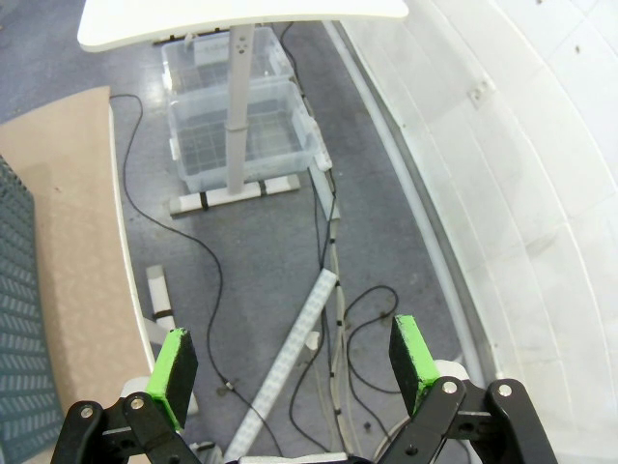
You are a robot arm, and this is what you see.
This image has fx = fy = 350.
the spot at <425, 82> camera depth	4 feet
camera distance the spot at <174, 276> minus the spot at <65, 114>	3 feet
the spot at <213, 56> depth beyond the spot at <10, 243>	4 feet
the spot at <124, 79> distance to camera	5 feet
Euclidean the spot at <213, 56>–the spot at <333, 265>	4 feet
